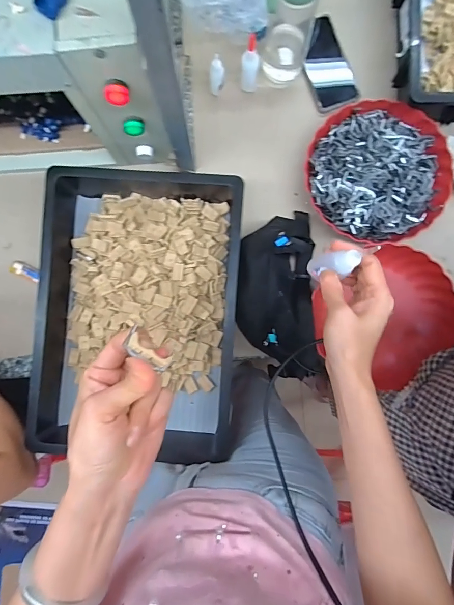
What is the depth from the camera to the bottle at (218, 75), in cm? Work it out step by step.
Edge pixels: (217, 54), (217, 95)
Real size parallel to the image plane ≈ 7.1 cm
Size in the image = 95 − 54 = 41 px
Focal length ≈ 350 px
Distance from the camera = focal length × real size ÷ size in the image = 350 × 7.1 ÷ 41 = 60.6 cm
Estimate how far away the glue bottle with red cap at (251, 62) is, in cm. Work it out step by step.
Edge pixels: (251, 33), (249, 92)
Real size parallel to the image plane ≈ 10.0 cm
Size in the image = √((251 − 249)² + (92 − 33)²) = 59 px
Distance from the camera = focal length × real size ÷ size in the image = 350 × 10.0 ÷ 59 = 59.3 cm
